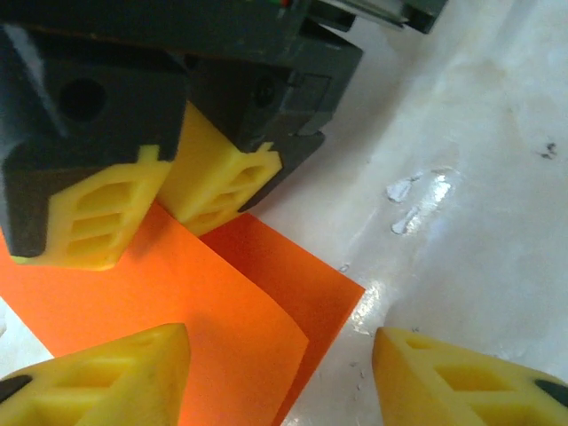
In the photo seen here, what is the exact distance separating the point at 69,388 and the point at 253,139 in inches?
2.30

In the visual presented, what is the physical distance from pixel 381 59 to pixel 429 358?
0.324 ft

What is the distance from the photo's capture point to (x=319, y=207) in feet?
0.402

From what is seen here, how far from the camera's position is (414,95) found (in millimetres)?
117

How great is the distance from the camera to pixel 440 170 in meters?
0.111

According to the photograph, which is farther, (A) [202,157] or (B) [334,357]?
(B) [334,357]

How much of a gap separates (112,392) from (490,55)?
137 mm

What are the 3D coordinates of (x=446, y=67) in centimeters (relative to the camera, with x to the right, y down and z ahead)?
(5.6, -4.9, 11.5)

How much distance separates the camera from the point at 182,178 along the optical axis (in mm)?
92

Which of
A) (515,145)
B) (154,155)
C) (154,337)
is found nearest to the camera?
(154,155)

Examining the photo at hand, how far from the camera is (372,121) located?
0.120 meters

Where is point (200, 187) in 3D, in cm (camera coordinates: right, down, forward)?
(-2.0, -0.7, 8.8)

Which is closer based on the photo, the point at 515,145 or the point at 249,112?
the point at 249,112

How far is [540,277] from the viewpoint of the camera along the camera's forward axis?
0.098 metres

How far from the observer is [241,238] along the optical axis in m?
0.128

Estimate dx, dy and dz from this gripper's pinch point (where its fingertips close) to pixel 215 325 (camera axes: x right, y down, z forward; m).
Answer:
(-0.018, -0.004, 0.003)

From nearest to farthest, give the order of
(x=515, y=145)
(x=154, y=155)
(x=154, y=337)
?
(x=154, y=155) → (x=154, y=337) → (x=515, y=145)

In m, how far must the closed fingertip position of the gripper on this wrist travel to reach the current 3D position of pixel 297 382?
0.028

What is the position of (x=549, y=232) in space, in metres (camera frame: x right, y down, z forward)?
(0.078, 0.005, 0.099)

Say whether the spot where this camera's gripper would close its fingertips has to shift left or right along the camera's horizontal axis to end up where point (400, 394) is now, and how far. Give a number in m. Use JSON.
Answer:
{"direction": "right", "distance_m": 0.026}

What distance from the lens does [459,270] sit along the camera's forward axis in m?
0.105

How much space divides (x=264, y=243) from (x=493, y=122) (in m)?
0.084

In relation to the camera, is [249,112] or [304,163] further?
[304,163]

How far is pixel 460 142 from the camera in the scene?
11.0cm

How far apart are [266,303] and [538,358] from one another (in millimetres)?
77

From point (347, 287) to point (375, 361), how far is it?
0.084 feet

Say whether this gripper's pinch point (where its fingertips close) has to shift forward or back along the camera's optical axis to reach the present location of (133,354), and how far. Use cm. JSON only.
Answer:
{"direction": "back", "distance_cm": 2.0}
